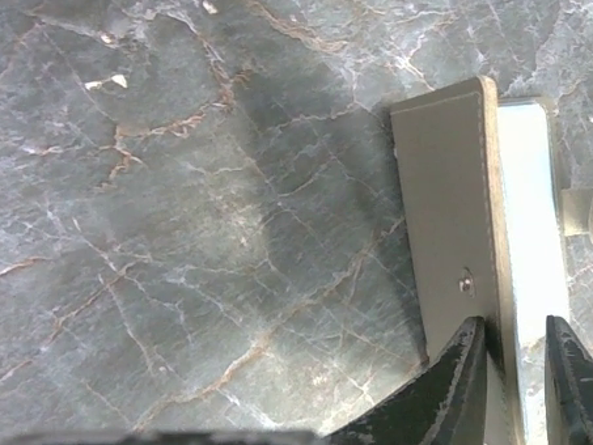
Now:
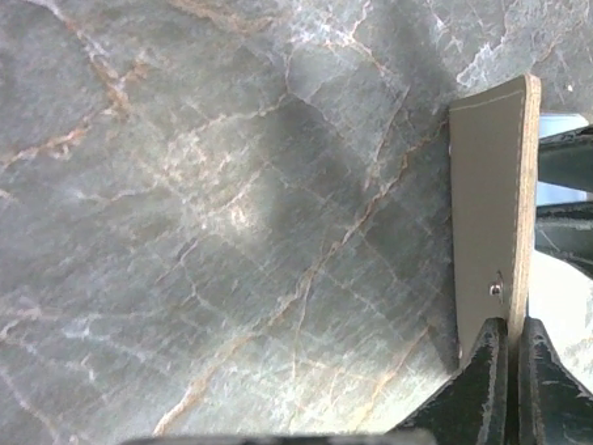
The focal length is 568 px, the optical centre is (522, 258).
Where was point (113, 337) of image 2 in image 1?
[201, 286]
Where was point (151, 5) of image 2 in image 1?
[257, 26]
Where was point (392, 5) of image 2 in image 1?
[441, 39]
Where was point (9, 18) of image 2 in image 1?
[159, 30]
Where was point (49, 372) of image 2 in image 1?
[151, 308]
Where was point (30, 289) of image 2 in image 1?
[146, 238]
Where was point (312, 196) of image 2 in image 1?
[367, 190]
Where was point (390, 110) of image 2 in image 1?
hidden
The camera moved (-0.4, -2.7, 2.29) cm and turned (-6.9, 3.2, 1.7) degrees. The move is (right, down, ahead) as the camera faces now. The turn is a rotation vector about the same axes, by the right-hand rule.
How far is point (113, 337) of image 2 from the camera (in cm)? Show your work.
Same point in image 1: (201, 286)
Lens distortion: small
With the camera's turn undone = (201, 286) rotated by (6.9, -3.2, -1.7) degrees = (158, 228)
Shift in y = 228 - 337 = -109 px
Pixels from centre = 228 - 258 = -30 px
Depth = (focal length × move down - pixels from centre × move ahead) / shift = (568 × (-2.7) - (-30) × 2.29) / (-109) = (-1533.6 - (-68.7)) / (-109) = -1464.9 / (-109) = 13.4 cm
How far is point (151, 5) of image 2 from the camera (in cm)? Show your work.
Same point in image 1: (257, 26)
Lens distortion: small
With the camera's turn undone = (257, 26) rotated by (6.9, -3.2, -1.7) degrees = (191, -57)
Shift in y = -57 - 5 = -62 px
Pixels from centre = -57 - 258 = -315 px
Depth = (focal length × move down - pixels from centre × move ahead) / shift = (568 × (-2.7) - (-315) × 2.29) / (-62) = (-1533.6 - (-721.35)) / (-62) = -812.25 / (-62) = 13.1 cm
